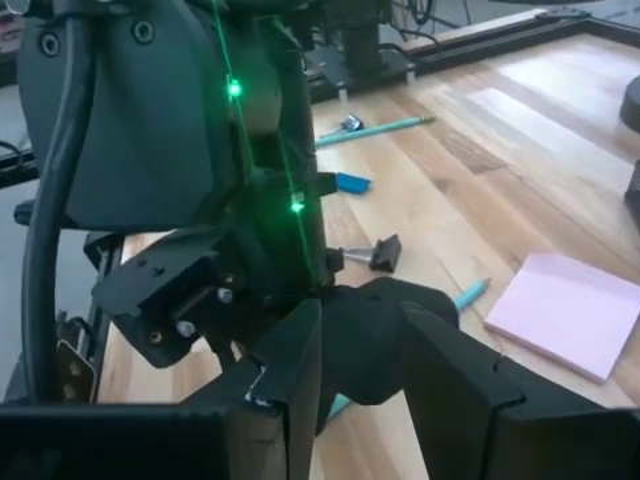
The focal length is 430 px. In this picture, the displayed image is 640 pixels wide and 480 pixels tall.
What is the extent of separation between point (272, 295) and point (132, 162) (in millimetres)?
82

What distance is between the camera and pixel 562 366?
263mm

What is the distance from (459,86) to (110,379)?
1.860 ft

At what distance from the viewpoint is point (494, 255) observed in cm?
34.6

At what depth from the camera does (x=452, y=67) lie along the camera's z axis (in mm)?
676

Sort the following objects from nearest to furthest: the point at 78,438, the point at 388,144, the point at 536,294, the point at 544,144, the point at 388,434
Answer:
the point at 78,438 < the point at 388,434 < the point at 536,294 < the point at 544,144 < the point at 388,144

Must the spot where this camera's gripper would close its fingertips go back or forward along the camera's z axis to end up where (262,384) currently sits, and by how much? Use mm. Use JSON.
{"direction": "back", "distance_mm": 45}

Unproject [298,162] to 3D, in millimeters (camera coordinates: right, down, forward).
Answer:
(-9, -33, 186)

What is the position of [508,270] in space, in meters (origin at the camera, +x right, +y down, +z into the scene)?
(0.145, 0.023, 0.331)

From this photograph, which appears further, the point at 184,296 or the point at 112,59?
the point at 184,296

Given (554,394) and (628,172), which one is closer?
(554,394)

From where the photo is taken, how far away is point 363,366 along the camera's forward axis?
0.495 feet

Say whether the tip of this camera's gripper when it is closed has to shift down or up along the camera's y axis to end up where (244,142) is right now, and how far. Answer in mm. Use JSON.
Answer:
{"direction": "up", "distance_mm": 50}

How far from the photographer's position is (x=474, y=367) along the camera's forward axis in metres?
0.070

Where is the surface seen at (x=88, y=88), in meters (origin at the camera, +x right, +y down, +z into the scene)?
(-0.062, -0.041, 0.115)

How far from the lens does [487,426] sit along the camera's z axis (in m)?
0.061

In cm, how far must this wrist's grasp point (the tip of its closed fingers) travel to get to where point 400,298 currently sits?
7.0

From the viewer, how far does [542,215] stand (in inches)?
14.69

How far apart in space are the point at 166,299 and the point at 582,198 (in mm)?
369

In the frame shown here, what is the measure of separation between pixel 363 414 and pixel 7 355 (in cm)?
187.5

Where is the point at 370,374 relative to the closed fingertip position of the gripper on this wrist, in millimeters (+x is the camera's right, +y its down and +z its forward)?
(7, 27, 42)

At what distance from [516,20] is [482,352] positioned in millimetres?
845

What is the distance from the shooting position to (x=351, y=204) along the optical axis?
0.433m

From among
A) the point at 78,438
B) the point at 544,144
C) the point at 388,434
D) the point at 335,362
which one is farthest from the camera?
the point at 544,144

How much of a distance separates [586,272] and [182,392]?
289 millimetres

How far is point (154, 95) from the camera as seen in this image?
0.116 meters

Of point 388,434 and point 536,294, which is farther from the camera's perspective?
point 536,294
